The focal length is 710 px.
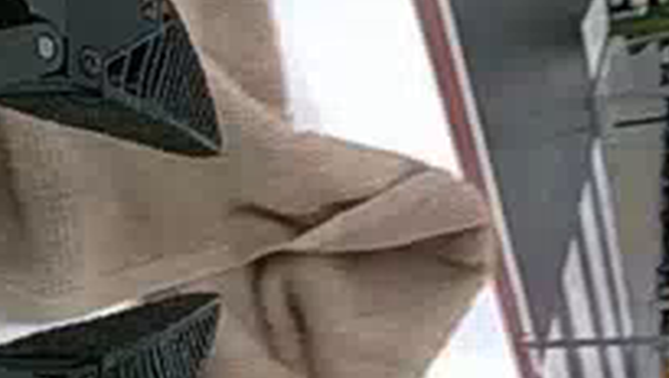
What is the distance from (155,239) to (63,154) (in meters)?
0.049

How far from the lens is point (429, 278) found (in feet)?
1.077

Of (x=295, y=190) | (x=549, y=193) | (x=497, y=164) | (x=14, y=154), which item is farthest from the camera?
(x=549, y=193)

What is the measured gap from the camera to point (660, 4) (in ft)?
26.762

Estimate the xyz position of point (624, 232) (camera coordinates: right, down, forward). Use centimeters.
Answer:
(312.9, 46.9, 720.9)

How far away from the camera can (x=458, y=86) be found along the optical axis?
10.274ft

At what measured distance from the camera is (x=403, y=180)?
0.303m

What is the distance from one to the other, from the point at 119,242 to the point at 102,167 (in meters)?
0.026

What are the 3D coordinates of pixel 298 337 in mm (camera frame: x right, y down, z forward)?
(-14, 62, 301)

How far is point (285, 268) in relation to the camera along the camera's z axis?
30.0 cm

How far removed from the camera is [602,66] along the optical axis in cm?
700.1

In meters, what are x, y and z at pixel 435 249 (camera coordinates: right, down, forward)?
(0.049, 0.029, 0.333)

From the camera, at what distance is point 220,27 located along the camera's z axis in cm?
28.7

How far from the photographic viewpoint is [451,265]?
0.336 m

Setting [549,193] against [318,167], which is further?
[549,193]

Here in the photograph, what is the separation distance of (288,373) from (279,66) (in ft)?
0.421

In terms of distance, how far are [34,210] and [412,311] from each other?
161 mm

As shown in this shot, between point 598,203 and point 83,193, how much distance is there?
20.926 feet

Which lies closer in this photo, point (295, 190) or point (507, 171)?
point (295, 190)

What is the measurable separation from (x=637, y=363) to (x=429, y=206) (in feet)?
25.667

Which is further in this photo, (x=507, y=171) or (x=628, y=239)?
(x=628, y=239)

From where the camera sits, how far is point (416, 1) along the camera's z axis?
2.810 metres

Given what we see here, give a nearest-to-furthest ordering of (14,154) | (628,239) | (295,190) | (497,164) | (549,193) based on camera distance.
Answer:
1. (14,154)
2. (295,190)
3. (497,164)
4. (549,193)
5. (628,239)
